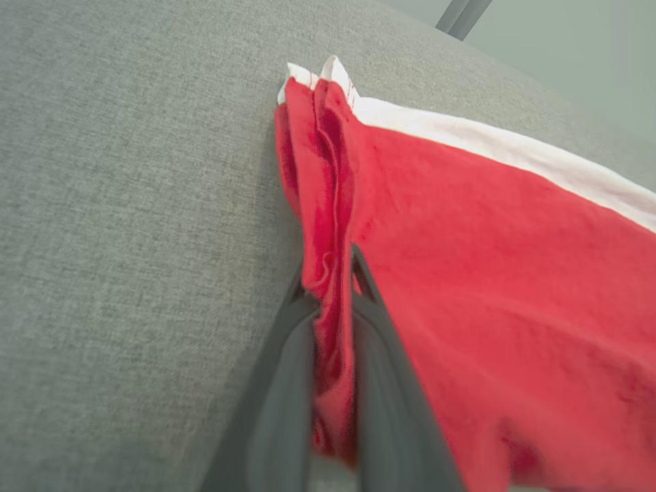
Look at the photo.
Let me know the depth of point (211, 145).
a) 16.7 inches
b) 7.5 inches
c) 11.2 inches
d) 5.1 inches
d
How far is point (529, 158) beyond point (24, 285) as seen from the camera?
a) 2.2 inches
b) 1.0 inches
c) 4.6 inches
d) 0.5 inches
c
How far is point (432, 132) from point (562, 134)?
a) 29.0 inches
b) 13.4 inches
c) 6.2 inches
c
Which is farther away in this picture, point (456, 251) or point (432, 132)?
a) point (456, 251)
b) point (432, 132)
b
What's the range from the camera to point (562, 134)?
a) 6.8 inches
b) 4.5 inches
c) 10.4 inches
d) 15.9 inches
c
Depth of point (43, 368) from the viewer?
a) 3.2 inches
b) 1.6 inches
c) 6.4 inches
a
